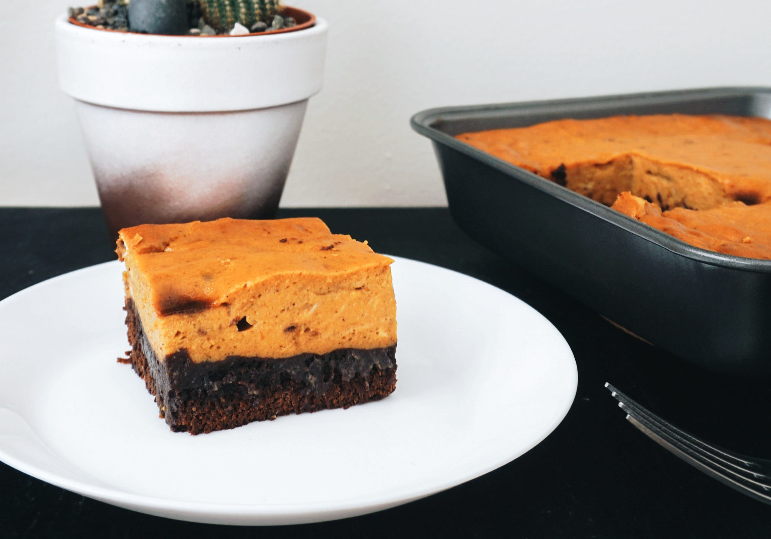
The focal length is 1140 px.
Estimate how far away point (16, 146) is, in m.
0.53
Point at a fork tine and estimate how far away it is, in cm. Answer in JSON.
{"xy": [685, 435], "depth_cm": 31.6}
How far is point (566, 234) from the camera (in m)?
0.37
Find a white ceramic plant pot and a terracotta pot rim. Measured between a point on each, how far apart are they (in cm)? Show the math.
White ceramic plant pot: at (189, 118), depth ≈ 40.7 cm
Terracotta pot rim: at (282, 31), depth ≈ 41.6 cm
Gap across the image ≈ 4.6 cm
Depth gap = 41.6 − 40.7 = 0.9 cm
Distance = √(gap across the image² + depth gap²) = √(4.6² + 0.9²) = 4.7 cm
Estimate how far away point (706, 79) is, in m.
0.54
